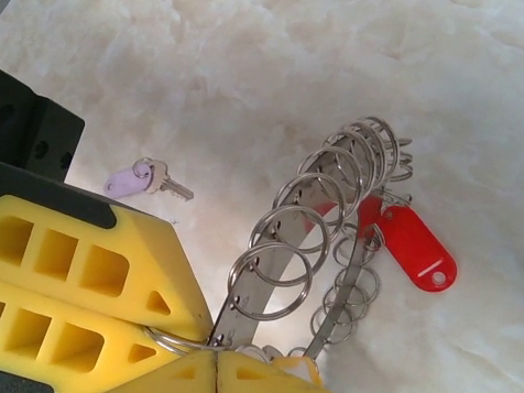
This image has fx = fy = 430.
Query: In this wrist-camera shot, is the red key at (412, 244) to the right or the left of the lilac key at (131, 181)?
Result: Right.
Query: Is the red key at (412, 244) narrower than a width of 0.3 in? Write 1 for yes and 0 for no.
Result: 0
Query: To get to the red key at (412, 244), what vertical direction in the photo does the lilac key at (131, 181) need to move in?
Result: Down.
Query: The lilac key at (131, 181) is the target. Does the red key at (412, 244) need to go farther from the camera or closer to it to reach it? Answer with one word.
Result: Farther.
